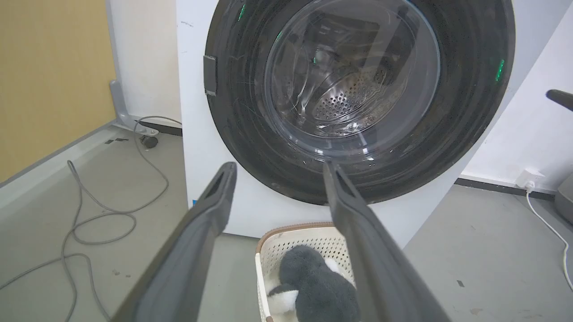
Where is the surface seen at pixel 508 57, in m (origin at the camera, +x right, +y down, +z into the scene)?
(0.329, -0.145, 0.302)

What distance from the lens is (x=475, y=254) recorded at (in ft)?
2.459

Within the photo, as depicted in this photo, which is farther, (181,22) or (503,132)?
(503,132)

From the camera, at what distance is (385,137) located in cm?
46.6

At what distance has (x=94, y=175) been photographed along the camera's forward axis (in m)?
0.777

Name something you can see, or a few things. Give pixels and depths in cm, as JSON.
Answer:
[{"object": "washing machine", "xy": [197, 147], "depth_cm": 47.5}, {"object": "cream perforated basket", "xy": [268, 250], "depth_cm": 51.7}]

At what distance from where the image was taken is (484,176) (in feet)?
3.613

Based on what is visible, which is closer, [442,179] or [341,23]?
[341,23]

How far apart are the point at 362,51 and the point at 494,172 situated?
120.3 centimetres

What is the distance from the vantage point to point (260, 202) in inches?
21.78

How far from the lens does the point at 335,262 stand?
1.892 feet

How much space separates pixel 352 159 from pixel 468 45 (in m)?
0.273

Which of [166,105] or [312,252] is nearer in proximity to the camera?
[312,252]

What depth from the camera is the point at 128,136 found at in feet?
3.311

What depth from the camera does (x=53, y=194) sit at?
2.218 feet

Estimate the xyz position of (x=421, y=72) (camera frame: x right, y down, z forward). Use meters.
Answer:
(0.248, -0.152, 0.389)

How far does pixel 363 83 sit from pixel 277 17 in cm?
20.6

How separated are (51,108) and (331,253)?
3.213 ft
